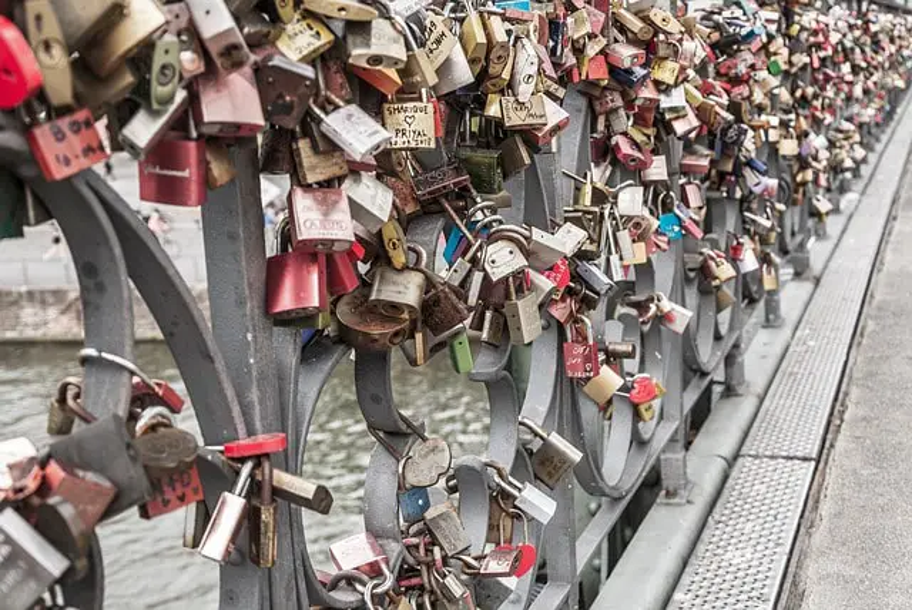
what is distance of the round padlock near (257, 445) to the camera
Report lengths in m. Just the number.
1.111
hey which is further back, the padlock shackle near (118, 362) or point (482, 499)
point (482, 499)
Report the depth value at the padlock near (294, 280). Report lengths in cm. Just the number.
113.8
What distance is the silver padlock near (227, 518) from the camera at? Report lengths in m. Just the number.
1.077
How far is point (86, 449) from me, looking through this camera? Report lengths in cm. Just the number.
95.9
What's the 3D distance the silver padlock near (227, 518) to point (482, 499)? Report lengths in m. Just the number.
0.461
